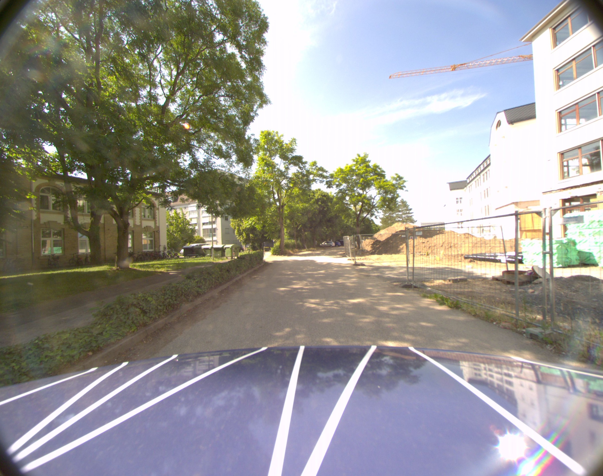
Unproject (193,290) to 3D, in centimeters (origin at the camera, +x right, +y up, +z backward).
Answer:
(-303, -138, -590)

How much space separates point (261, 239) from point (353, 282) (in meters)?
32.1

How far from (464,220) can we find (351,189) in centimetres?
6441

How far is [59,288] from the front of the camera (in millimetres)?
7740

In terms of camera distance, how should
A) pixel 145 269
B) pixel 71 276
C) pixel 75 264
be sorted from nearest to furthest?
pixel 71 276 → pixel 145 269 → pixel 75 264

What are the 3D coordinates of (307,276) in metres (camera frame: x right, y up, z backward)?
(0.26, -1.80, -10.59)

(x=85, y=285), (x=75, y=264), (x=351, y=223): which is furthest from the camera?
(x=351, y=223)

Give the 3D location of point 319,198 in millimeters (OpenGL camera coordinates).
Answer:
(2705, 6913, -34939)

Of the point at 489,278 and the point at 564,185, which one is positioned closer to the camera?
the point at 489,278

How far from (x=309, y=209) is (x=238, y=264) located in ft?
53.8

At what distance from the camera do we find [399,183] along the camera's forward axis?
23.1 m

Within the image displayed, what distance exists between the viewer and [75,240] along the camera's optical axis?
18.4 meters

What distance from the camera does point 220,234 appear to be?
171ft

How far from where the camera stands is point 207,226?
53409 millimetres

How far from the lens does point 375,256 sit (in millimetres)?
18894

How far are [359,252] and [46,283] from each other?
21876 millimetres

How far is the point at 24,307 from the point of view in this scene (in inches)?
219

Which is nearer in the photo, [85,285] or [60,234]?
[85,285]

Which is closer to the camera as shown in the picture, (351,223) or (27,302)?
(27,302)

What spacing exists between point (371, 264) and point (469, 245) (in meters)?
8.50

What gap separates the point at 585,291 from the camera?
4792mm

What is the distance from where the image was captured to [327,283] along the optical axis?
8802 mm

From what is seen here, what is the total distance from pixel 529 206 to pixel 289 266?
35.9 metres
